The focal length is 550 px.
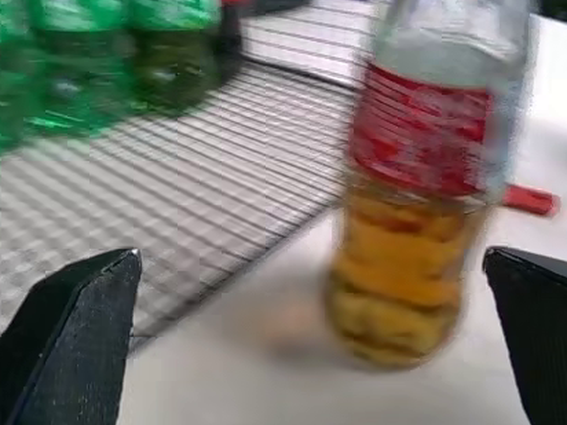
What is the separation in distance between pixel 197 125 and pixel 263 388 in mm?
227

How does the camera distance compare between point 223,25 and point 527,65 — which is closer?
point 527,65

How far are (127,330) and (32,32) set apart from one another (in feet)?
0.909

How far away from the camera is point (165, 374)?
0.190 m

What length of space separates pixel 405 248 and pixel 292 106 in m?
0.249

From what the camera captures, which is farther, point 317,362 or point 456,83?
point 317,362

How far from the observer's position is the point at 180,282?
0.233 metres

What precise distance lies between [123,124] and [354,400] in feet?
0.849

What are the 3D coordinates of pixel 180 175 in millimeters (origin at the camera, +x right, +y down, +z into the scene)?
(-59, -21, 313)

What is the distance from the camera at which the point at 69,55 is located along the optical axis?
329 mm

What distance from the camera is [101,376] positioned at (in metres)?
0.080

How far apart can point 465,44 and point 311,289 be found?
12.1cm

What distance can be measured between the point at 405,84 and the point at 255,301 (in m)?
0.110

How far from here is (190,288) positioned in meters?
0.230

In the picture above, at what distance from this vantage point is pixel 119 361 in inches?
3.47

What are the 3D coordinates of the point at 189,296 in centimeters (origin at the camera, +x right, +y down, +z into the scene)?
(-3.9, 3.5, 22.5)

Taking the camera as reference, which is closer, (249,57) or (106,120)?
(106,120)

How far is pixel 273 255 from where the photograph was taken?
0.255 metres

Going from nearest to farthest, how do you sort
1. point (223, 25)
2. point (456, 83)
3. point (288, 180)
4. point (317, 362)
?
1. point (456, 83)
2. point (317, 362)
3. point (288, 180)
4. point (223, 25)

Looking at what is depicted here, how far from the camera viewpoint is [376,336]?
0.657 ft

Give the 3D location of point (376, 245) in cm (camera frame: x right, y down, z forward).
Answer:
(3.1, 1.1, 18.7)

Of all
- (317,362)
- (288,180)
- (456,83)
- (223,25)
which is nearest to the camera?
(456,83)

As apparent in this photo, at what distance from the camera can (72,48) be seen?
32.8cm
